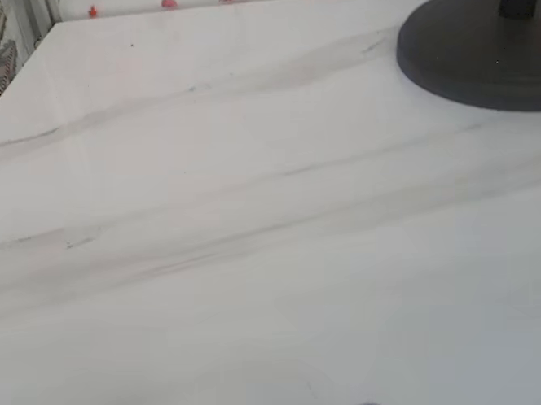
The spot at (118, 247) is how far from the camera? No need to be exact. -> 27 centimetres
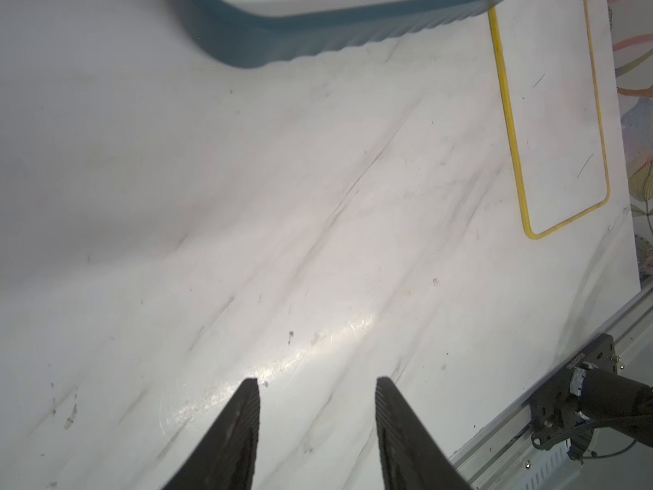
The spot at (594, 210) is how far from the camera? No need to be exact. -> 42 centimetres
